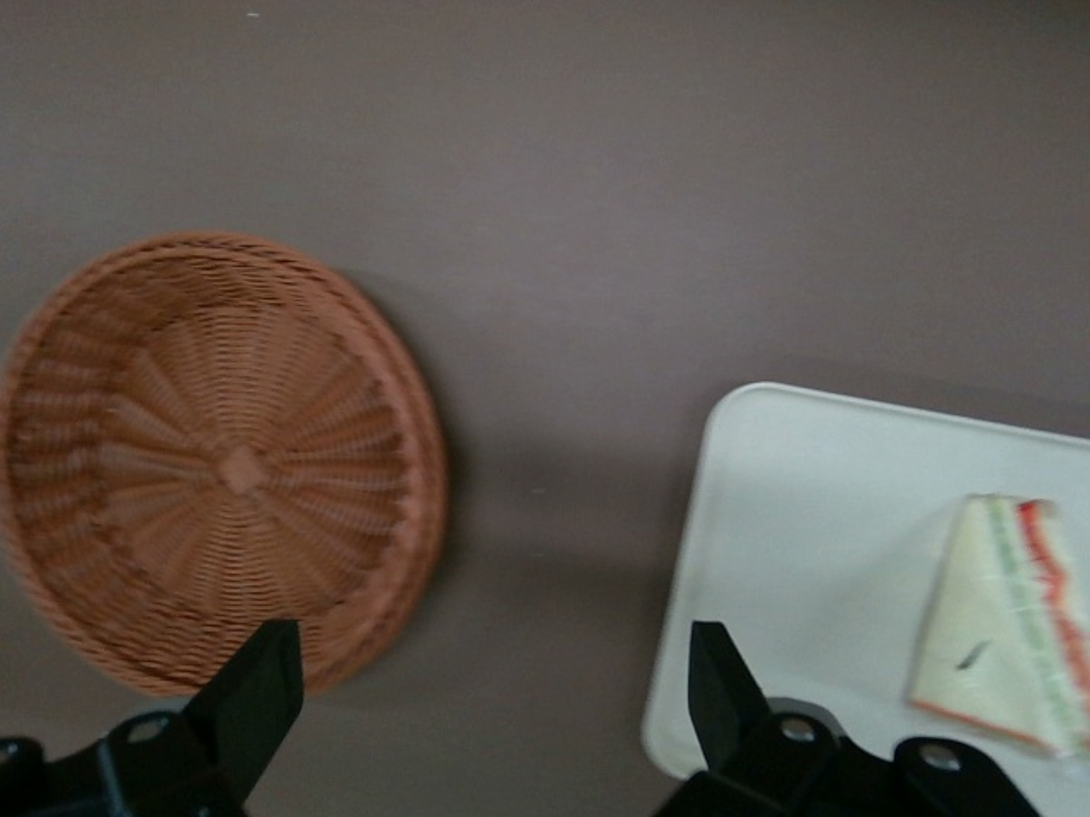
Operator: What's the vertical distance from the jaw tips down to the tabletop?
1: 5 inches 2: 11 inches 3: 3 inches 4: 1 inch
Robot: 2
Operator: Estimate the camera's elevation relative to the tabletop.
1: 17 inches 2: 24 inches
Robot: 1
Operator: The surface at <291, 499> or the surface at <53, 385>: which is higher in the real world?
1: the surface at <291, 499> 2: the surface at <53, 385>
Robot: 2
